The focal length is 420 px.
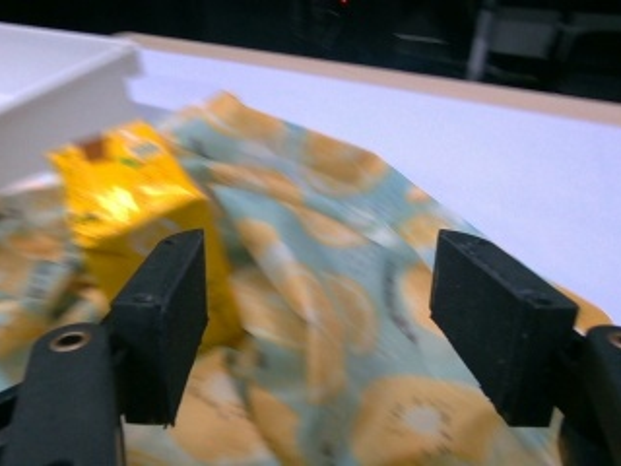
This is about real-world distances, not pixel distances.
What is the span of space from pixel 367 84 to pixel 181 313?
0.410 metres

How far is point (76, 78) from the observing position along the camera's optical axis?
29.3 cm

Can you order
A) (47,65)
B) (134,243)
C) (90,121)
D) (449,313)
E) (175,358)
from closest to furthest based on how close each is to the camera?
(175,358), (449,313), (134,243), (90,121), (47,65)

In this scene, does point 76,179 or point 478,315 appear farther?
point 76,179

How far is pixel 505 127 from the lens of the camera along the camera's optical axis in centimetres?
36.0

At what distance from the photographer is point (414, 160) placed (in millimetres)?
328

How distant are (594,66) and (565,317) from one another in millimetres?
1150

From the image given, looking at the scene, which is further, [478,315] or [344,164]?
[344,164]

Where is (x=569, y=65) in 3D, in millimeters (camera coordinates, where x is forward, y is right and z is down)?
(991, 586, -381)

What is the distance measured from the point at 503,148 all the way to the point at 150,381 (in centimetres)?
33.4

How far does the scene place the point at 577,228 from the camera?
0.878 ft

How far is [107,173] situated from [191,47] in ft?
1.608

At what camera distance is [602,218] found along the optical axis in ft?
0.900

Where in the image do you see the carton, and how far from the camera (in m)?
(129, 199), 0.131 m

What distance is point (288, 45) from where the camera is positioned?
1737mm

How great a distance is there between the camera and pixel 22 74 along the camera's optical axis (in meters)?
0.418

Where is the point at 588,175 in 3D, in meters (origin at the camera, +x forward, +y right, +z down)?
(0.307, 0.194, -0.040)

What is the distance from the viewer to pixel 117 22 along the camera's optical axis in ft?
4.717

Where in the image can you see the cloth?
(309, 282)
